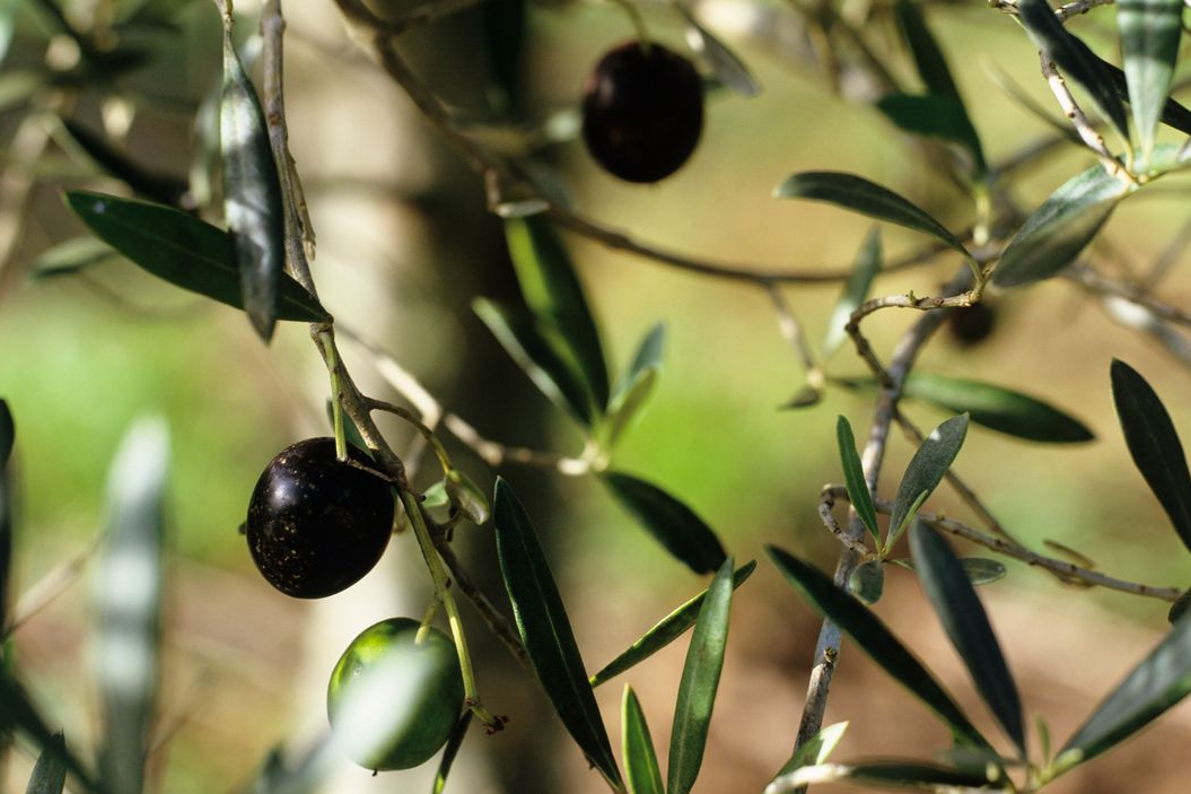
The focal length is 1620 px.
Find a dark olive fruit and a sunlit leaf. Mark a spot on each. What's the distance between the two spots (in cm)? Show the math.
Dark olive fruit: pixel (318, 520), depth ~ 20.8 cm
Sunlit leaf: pixel (548, 631), depth ~ 21.8 cm
Difference in the image plane ~ 3.3 cm
Depth difference = 21.8 - 20.8 = 1.0 cm
Straight-line distance = sqrt(difference in the image plane**2 + depth difference**2) = sqrt(3.3**2 + 1.0**2) = 3.4 cm
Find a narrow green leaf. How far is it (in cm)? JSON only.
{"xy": [252, 191], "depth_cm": 19.2}
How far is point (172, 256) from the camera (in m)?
0.199
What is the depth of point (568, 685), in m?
0.219
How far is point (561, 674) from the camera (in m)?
0.219
